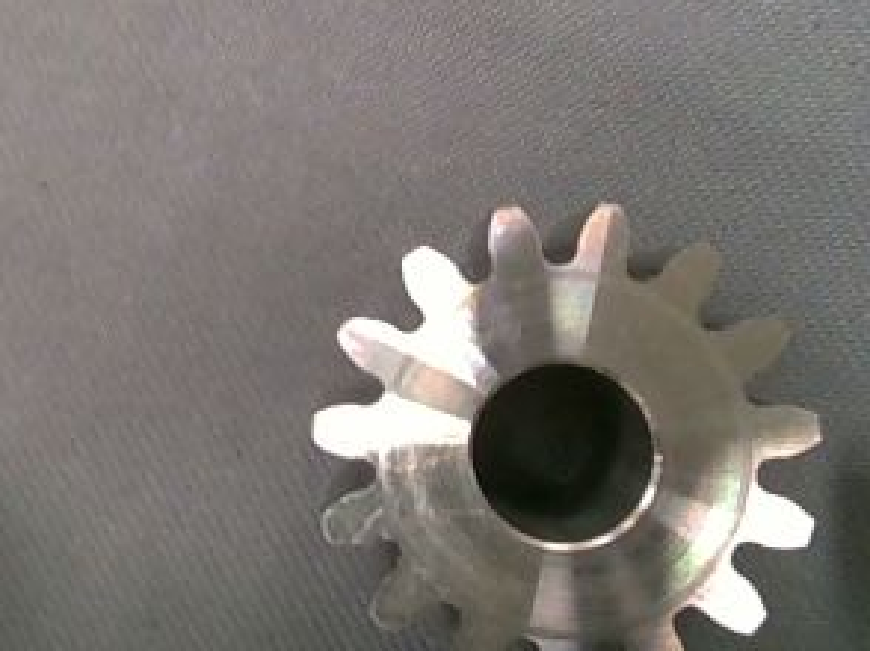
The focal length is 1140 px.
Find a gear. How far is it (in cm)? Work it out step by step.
Position in the image: (566, 445)
Edge pixels: (372, 462), (809, 449)
Size in pixels = sqrt((809 - 372)**2 + (462 - 449)**2) = 437 px
Physical size ~ 3.8 cm
Distance = focal length * physical size / size in pixels = 1140 * 3.8 / 437 = 9.9 cm
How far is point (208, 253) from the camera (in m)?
0.119
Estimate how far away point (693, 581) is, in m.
0.097
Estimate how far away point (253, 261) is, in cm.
11.9
